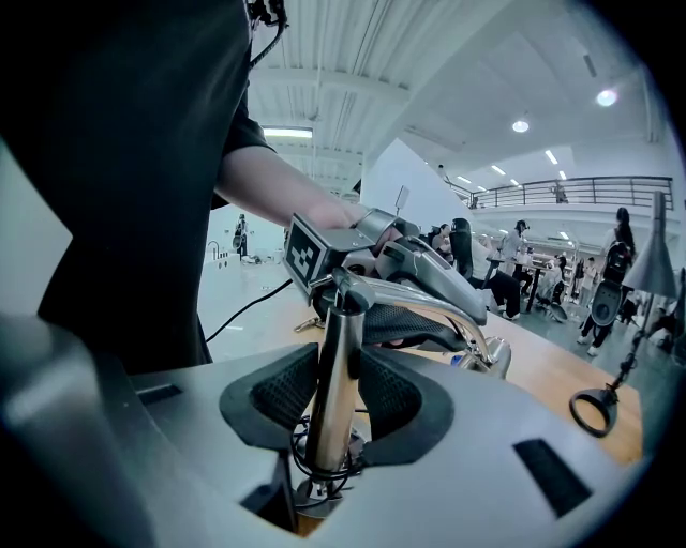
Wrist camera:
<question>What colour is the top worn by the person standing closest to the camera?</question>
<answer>The closest person's top is black.</answer>
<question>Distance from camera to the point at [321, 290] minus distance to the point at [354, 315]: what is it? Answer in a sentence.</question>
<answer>Subtracting the depth of the point at [354, 315] from that of the point at [321, 290] gives 4.7 cm.</answer>
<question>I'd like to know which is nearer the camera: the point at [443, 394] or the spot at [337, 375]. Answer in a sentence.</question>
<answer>Out of the point at [443, 394] and the spot at [337, 375], closest to the camera is the point at [443, 394].</answer>
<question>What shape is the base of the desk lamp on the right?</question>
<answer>The base of the desk lamp is ring-shaped.</answer>
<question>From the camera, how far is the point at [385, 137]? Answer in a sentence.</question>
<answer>From the lens, the point at [385, 137] is about 201.9 cm away.</answer>
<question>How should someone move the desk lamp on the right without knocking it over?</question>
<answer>Hold its stem and lift it gently upright.</answer>
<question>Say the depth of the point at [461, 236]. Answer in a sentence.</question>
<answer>Along the camera's viewing axis, the point at [461, 236] is 166.7 cm out.</answer>
